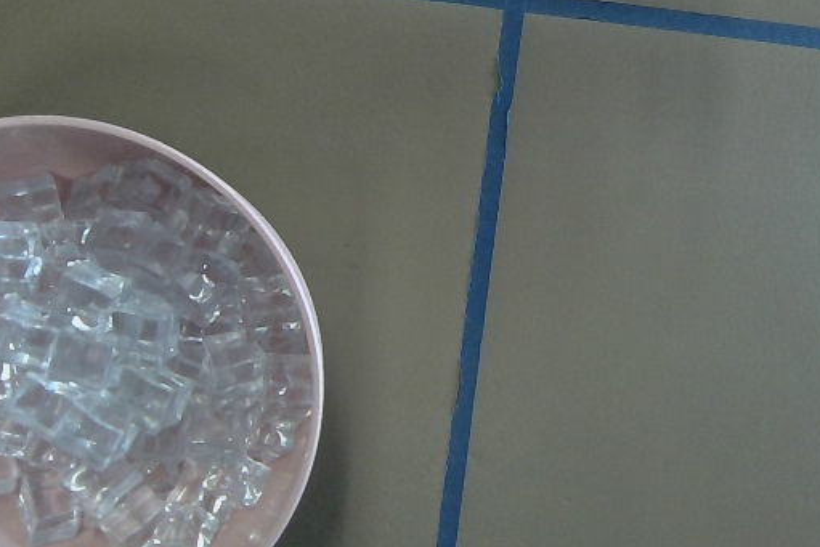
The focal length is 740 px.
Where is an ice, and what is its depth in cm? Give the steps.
Location: (29, 199)
Endpoints: (23, 179), (30, 220)
Span in the image = √((30 - 23)² + (220 - 179)²) = 42 px
Real span ≈ 1.8 cm
Depth = focal length · real span / span in the image = 740 · 1.8 / 42 = 31.7 cm
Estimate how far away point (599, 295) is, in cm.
37.0
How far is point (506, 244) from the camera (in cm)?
36.8
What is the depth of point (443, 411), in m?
0.37
